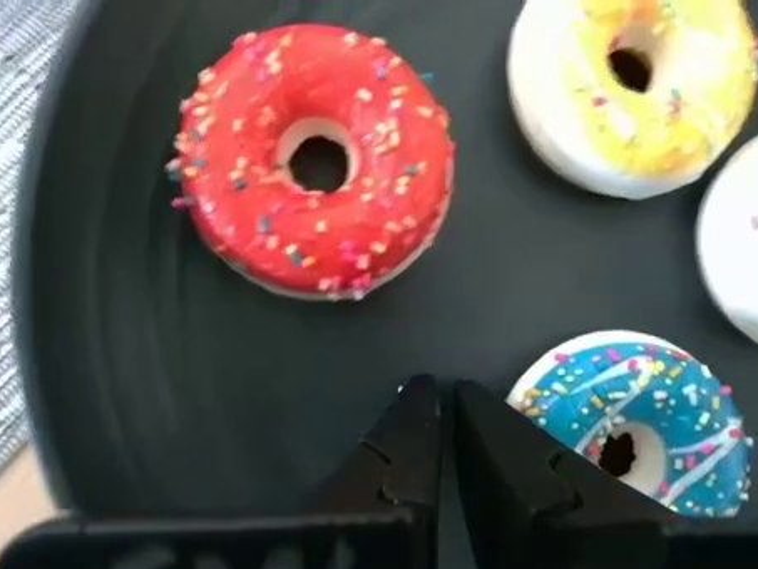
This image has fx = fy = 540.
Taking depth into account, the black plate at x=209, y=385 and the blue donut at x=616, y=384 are 74 mm apart.
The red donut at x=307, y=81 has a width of 46 mm.
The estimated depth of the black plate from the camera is 101 mm.
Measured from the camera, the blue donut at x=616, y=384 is 97 mm away.
